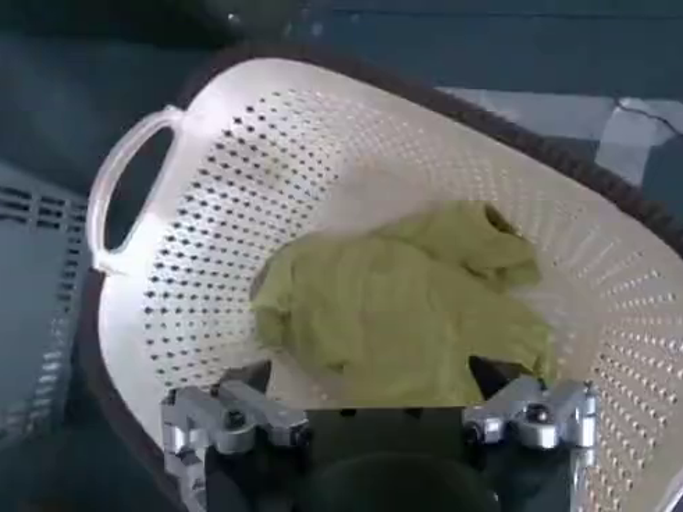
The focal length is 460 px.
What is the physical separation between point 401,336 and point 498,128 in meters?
0.240

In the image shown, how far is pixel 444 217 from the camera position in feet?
1.380

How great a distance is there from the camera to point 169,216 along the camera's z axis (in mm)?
388

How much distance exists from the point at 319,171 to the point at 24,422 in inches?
19.04

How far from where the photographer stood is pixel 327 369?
0.476m

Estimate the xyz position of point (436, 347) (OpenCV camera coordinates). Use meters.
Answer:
(0.089, 0.085, 0.426)

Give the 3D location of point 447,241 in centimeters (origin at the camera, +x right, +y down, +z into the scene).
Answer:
(9.9, -1.4, 42.7)

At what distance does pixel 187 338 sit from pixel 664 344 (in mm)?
375

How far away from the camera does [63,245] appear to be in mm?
600

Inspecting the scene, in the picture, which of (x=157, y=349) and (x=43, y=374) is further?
(x=43, y=374)

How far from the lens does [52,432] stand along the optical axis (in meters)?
0.617

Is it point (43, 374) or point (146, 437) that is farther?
point (43, 374)

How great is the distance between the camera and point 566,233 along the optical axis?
313mm

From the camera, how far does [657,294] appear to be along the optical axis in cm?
25.5

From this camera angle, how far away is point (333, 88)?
31.9 cm

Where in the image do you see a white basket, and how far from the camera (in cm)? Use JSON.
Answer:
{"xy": [603, 306], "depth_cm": 36.3}

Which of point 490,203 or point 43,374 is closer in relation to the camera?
point 490,203

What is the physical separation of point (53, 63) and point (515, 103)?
2.554 feet
